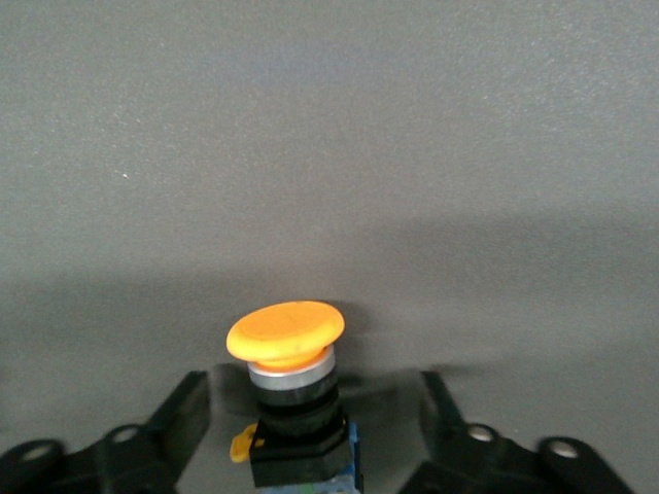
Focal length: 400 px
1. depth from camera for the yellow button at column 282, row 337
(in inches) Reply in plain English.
5.1 inches or so.
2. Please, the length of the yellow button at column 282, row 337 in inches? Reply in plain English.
I make the yellow button at column 282, row 337 about 1.6 inches.
